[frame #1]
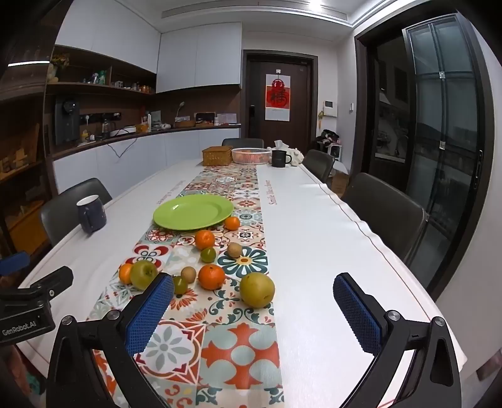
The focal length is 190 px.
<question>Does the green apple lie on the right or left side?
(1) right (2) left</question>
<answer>2</answer>
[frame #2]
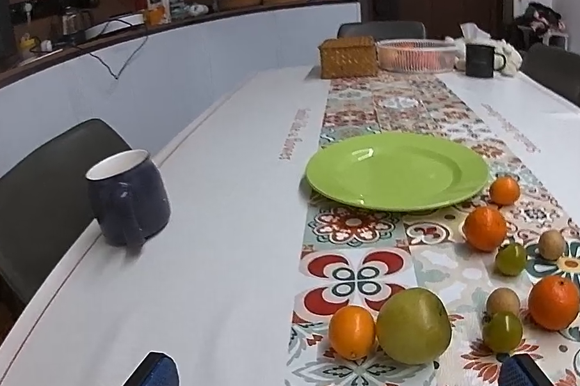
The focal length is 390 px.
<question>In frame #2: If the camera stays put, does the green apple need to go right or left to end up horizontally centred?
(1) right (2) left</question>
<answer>2</answer>
